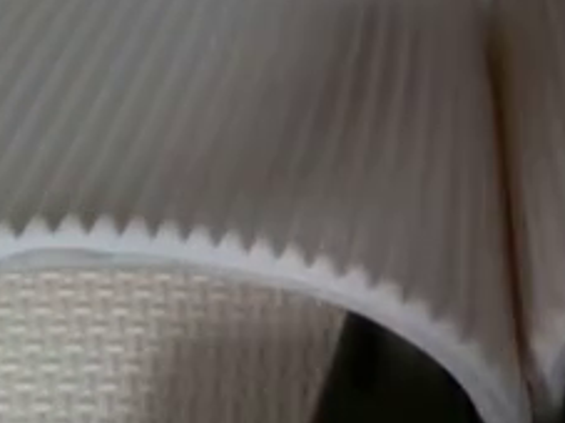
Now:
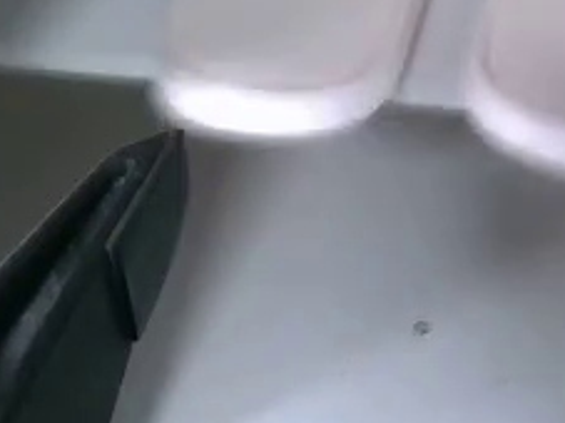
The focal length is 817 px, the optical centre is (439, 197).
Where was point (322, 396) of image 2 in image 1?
out of view
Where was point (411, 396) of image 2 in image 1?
out of view
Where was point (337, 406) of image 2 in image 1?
out of view
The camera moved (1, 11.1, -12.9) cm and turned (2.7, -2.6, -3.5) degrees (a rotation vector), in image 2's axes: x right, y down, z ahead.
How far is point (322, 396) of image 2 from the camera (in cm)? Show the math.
Match in image 1: out of view, so can't triangulate
Depth by eye ~ 47.6 cm
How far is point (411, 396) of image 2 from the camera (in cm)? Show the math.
Match in image 1: out of view, so can't triangulate
Depth by eye ~ 47.5 cm
